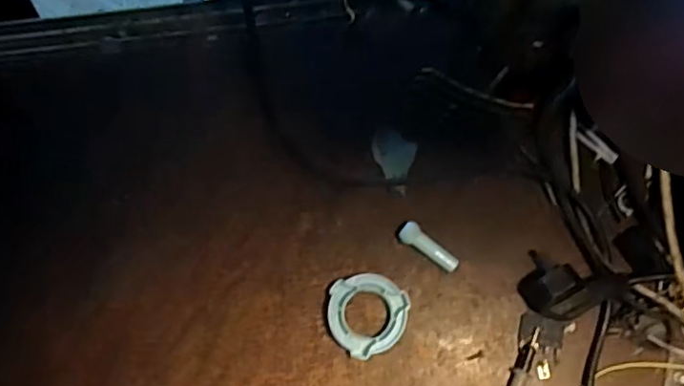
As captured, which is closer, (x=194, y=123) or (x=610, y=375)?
(x=610, y=375)

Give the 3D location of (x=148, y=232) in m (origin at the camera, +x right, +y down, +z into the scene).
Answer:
(-0.142, 0.029, 0.436)

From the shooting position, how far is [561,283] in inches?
15.34

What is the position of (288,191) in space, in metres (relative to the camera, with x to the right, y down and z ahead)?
(-0.040, -0.001, 0.446)

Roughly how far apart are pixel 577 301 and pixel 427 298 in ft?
0.328

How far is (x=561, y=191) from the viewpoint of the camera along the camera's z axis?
430 millimetres

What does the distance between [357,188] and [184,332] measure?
160mm

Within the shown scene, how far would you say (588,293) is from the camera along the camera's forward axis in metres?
0.394

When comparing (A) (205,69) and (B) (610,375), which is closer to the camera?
(B) (610,375)

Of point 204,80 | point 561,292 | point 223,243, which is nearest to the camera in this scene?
point 561,292

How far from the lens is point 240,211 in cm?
44.2

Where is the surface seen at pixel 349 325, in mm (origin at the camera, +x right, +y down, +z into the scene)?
(5, 93, 416)

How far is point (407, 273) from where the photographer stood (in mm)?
423

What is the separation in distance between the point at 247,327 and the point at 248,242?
6.1cm

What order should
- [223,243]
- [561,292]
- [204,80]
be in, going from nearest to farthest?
1. [561,292]
2. [223,243]
3. [204,80]

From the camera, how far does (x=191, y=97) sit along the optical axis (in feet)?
1.556

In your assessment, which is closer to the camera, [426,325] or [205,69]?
[426,325]

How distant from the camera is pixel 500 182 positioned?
17.33 inches

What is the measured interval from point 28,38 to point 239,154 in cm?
21.3

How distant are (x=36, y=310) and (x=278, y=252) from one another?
0.580ft

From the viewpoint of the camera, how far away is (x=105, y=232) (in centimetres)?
43.7

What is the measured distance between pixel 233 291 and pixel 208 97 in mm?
156

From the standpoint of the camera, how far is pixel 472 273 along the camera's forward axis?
0.426m
